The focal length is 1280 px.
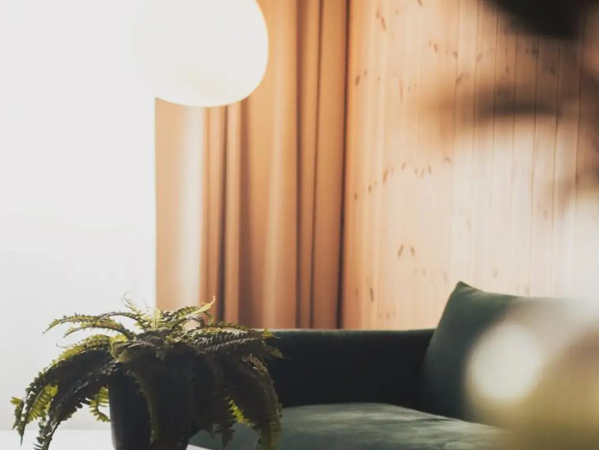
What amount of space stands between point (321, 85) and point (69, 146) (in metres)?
1.04

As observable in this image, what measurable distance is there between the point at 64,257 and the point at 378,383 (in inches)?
63.9

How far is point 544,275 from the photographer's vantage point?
403 centimetres

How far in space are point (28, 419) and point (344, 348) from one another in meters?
1.34

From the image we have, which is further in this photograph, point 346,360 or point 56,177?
point 56,177

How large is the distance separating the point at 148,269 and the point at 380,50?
4.05ft

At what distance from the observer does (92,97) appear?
16.1 feet

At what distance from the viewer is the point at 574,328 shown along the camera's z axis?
0.28 meters

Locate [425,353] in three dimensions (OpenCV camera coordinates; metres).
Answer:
(0.38, 0.38, 3.81)

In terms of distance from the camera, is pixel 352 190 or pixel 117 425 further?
pixel 352 190

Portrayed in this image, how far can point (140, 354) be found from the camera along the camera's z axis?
8.15 feet

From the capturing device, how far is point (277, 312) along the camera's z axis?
5102 millimetres

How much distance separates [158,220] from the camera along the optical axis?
4.96 m

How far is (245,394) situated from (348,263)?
2703 millimetres

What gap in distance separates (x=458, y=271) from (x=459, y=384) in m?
0.98

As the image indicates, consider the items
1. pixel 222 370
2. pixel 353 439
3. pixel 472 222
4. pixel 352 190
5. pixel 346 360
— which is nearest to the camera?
pixel 222 370

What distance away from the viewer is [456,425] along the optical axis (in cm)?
321

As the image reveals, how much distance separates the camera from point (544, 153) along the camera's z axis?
33cm

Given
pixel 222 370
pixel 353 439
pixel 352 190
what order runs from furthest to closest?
pixel 352 190 → pixel 353 439 → pixel 222 370

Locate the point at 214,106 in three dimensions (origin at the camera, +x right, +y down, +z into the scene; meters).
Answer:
(-0.31, -0.43, 4.67)

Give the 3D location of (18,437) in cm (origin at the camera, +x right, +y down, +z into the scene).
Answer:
(-64, 49, 290)

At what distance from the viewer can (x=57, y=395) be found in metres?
2.52

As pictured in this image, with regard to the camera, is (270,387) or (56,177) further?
(56,177)
